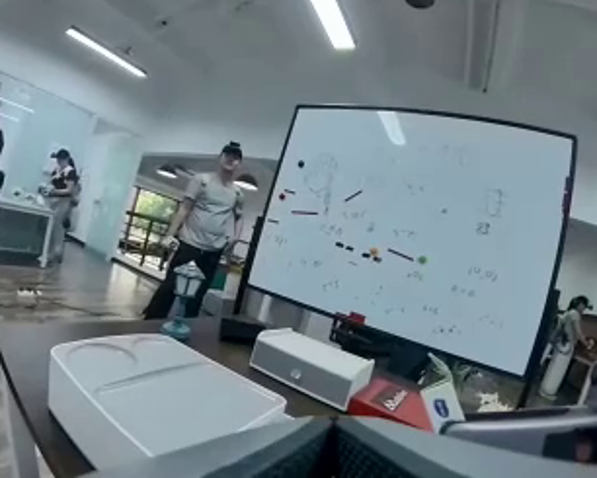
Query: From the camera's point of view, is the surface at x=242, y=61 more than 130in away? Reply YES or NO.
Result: YES
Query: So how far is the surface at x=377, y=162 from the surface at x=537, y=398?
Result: The distance is about 396.4cm.
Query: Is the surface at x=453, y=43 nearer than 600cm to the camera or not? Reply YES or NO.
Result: YES
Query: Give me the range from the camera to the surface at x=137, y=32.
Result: It's about 376.6cm away.
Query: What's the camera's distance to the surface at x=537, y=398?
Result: Estimated at 275.2cm.
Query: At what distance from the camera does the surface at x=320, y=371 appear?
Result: 54.6cm, roughly.
